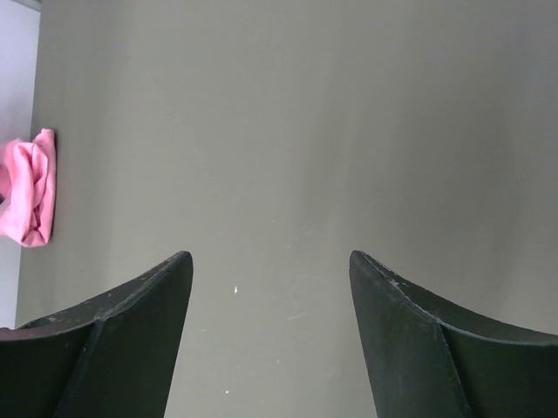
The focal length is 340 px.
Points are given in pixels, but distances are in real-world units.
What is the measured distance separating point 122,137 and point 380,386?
0.461 metres

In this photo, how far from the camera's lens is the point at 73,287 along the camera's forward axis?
1.783 feet

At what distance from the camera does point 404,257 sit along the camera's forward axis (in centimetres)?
24.4

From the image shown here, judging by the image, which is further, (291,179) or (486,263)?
(291,179)

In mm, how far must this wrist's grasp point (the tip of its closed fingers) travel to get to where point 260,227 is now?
173

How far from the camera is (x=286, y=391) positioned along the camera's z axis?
0.303 m

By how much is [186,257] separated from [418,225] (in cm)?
16.9

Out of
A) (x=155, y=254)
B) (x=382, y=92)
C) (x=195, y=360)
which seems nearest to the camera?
(x=382, y=92)

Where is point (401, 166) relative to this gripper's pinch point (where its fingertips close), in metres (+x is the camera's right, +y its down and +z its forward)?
(0.092, -0.053, 0.097)

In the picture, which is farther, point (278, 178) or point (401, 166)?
point (278, 178)

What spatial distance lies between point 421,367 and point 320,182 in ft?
0.705

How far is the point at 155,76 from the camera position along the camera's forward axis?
42.1cm

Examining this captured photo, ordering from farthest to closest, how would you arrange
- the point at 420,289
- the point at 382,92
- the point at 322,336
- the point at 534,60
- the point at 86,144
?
the point at 86,144 > the point at 322,336 > the point at 382,92 > the point at 534,60 > the point at 420,289

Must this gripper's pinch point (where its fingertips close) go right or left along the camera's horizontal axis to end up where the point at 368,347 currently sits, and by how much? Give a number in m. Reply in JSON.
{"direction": "right", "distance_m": 0.035}

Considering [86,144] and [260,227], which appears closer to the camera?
[260,227]

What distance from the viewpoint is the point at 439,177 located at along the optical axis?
9.10 inches

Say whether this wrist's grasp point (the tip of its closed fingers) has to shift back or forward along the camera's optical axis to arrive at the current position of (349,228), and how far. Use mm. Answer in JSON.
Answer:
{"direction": "forward", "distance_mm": 120}

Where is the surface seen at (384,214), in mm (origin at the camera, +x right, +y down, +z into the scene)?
(78, 2, 253)

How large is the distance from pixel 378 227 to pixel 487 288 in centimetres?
8.0

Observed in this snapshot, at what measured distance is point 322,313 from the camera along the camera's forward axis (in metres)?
0.283

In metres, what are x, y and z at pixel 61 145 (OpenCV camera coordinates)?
(-0.372, -0.113, 0.578)

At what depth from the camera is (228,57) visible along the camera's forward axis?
13.66 inches

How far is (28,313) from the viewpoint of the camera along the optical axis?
65.5 cm

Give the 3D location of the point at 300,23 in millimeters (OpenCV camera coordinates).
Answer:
(19, -166, 297)

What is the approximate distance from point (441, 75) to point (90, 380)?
0.255 meters

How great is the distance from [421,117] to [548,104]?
0.071m

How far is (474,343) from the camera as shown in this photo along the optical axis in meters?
0.058
